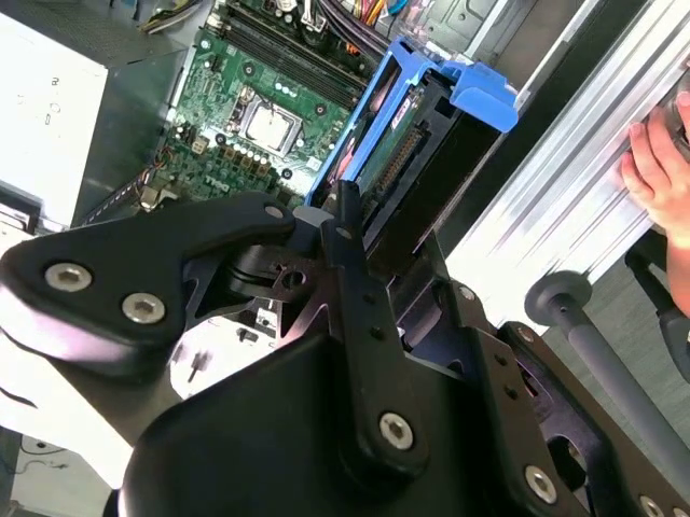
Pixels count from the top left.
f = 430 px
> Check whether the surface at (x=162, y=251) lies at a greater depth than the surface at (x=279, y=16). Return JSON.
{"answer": false}
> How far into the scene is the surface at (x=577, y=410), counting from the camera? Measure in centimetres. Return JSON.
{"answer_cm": 10.0}
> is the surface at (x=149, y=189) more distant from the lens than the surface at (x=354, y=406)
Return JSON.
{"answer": true}
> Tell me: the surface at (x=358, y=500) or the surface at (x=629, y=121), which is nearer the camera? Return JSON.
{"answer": "surface at (x=358, y=500)"}
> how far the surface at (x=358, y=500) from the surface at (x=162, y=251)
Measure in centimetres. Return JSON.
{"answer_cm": 5.5}
